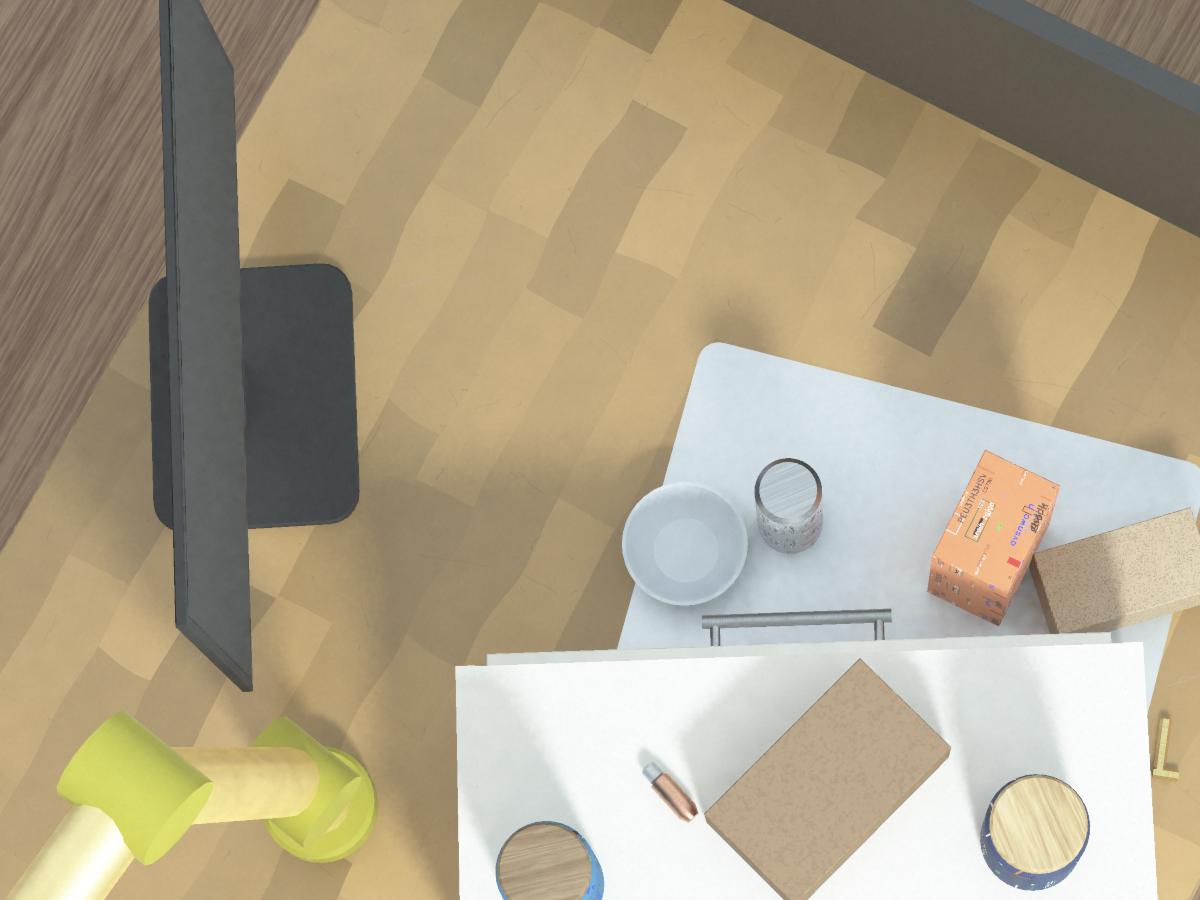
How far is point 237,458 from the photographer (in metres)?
3.020

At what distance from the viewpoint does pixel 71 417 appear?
4.130 m

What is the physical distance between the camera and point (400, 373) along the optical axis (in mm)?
3166

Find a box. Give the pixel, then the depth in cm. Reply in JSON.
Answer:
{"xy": [1120, 575], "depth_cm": 302.8}

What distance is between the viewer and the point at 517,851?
2.783 metres

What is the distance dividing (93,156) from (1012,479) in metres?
1.553

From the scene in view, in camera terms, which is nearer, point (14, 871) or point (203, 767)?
point (203, 767)

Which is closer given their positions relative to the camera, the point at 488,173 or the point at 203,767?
the point at 203,767

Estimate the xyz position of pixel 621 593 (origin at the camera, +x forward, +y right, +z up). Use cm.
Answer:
(311.7, 1.8, -11.7)

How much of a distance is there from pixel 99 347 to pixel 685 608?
48.21 inches

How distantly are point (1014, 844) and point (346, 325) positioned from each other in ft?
2.471

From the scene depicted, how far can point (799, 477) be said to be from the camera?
2991mm

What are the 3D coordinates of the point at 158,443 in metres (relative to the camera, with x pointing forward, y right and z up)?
(3.156, -0.364, 0.005)

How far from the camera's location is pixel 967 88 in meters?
3.096

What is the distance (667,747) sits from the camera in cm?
291.8

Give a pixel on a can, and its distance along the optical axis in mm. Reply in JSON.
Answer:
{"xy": [789, 505], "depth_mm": 2987}

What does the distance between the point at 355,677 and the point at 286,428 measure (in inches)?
8.44

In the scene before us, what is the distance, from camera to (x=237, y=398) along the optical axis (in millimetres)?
3040

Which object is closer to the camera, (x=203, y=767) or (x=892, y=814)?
(x=203, y=767)
